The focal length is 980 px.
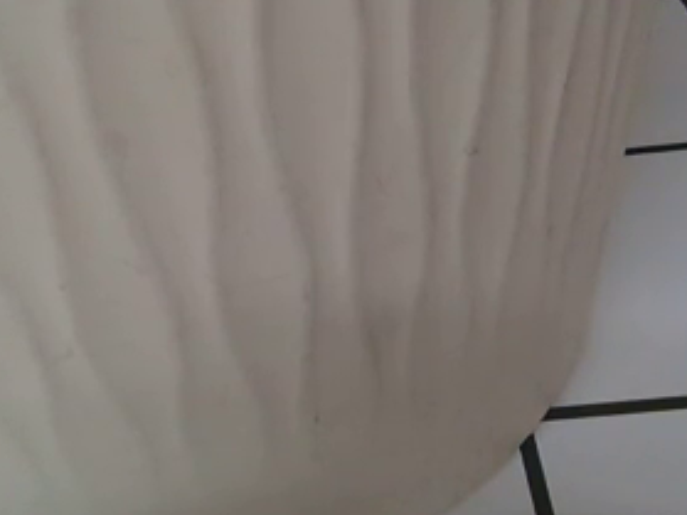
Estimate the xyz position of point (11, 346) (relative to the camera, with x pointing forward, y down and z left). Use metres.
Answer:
(0.139, 0.013, 0.049)

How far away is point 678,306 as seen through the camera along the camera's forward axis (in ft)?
0.83

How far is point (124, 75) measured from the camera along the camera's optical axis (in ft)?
0.37

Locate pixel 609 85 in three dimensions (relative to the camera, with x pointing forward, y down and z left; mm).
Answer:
(167, -29, -45)

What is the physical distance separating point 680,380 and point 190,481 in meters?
0.12

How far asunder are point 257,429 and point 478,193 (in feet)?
0.18

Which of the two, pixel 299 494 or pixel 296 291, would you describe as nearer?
pixel 296 291

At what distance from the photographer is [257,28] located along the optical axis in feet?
0.38

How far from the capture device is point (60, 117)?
0.11 m

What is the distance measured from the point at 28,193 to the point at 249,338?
0.04 m

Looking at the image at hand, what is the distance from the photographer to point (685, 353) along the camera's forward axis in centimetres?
24.0

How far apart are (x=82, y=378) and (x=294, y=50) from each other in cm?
6.1

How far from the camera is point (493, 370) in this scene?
188mm

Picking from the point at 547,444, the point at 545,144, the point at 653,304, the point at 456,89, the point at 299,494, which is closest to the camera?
the point at 456,89

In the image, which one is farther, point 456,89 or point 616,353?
point 616,353

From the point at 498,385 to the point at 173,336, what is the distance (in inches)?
2.98

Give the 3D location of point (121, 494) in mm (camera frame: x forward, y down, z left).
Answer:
(168, 41, 39)

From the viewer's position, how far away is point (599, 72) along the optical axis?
16.0cm

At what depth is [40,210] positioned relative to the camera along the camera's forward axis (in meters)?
0.12

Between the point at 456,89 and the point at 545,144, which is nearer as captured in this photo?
the point at 456,89

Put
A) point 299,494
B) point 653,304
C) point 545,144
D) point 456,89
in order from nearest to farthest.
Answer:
point 456,89
point 545,144
point 299,494
point 653,304

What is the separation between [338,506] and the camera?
18.8 cm

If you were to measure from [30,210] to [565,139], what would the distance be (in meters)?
0.09
